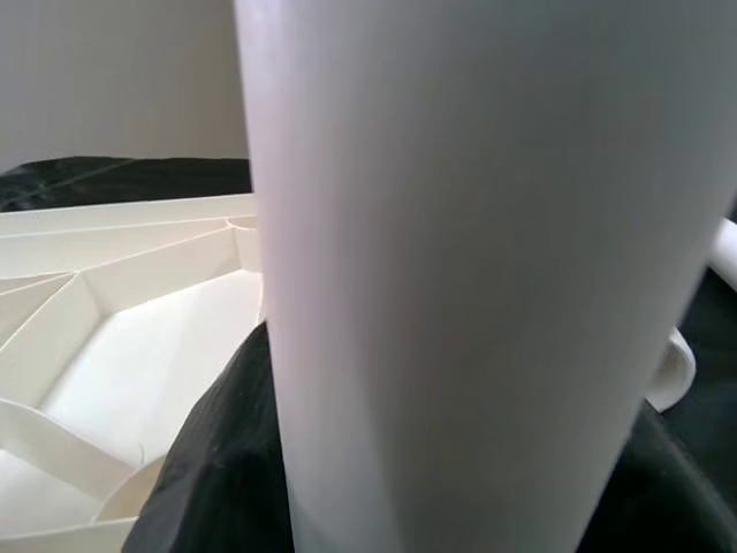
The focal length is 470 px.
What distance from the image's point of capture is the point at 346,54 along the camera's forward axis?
42 millimetres

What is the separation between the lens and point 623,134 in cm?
4.2

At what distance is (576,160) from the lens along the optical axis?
0.043m

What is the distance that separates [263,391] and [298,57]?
4.2cm

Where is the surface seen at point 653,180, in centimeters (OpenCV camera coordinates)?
(2.7, -0.9, 4.4)

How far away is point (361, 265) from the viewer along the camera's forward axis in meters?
0.050

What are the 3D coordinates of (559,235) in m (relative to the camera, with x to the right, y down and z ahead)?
(0.019, -0.003, 0.046)

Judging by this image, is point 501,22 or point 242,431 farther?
point 242,431

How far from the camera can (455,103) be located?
41 mm

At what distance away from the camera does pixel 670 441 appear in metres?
0.063

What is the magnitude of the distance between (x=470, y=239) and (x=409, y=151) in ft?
0.035

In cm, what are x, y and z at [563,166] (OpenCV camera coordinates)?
(1.8, -1.0, 4.3)

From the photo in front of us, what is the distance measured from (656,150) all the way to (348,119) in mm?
29

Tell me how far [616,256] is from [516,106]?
19 millimetres

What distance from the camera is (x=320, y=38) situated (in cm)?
4.3

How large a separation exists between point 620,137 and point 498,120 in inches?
0.45

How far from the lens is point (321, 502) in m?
0.059

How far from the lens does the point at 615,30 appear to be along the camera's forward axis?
0.037 meters
